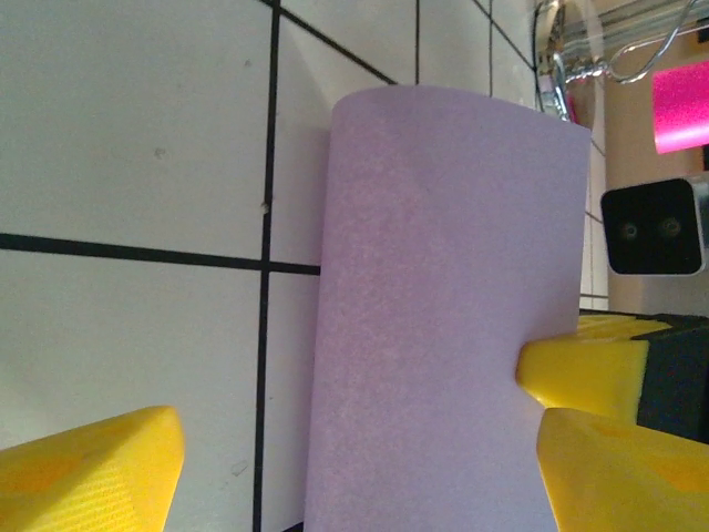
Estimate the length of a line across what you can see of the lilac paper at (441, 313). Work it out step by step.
True size ≈ 9.5 cm
Edges: (319, 305), (575, 323)
Apparent size = √((575 - 319)² + (323 - 305)²) = 257 px
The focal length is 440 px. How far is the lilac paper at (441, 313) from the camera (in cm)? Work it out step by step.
Depth = focal length · true size / apparent size = 440 · 9.5 / 257 = 16.3 cm
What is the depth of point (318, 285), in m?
0.18
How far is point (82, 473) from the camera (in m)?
0.06
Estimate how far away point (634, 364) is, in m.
0.14
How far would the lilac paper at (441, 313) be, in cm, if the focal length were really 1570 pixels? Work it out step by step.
Depth = focal length · true size / apparent size = 1570 · 9.5 / 257 = 58.0 cm
